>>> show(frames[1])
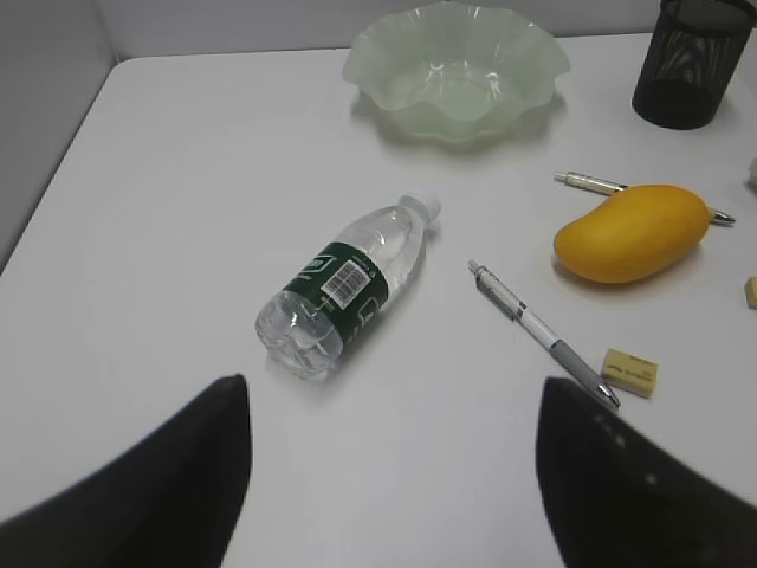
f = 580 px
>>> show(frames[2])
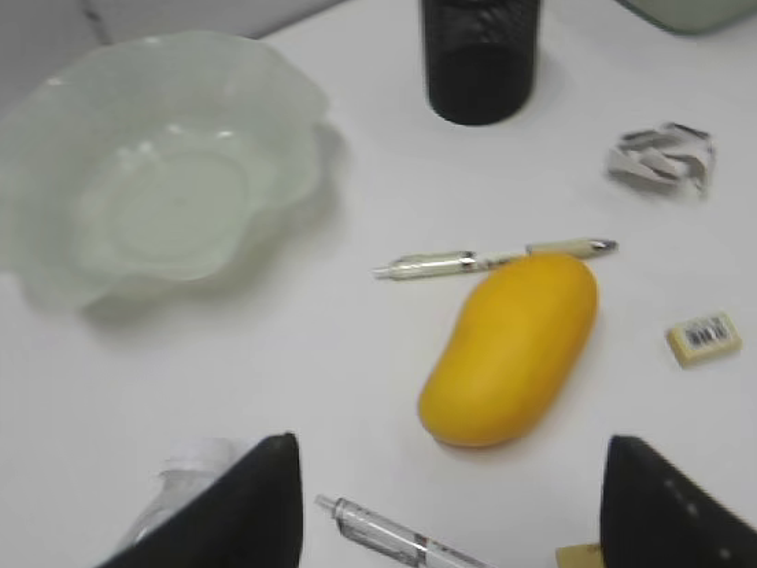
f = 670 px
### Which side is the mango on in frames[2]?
right

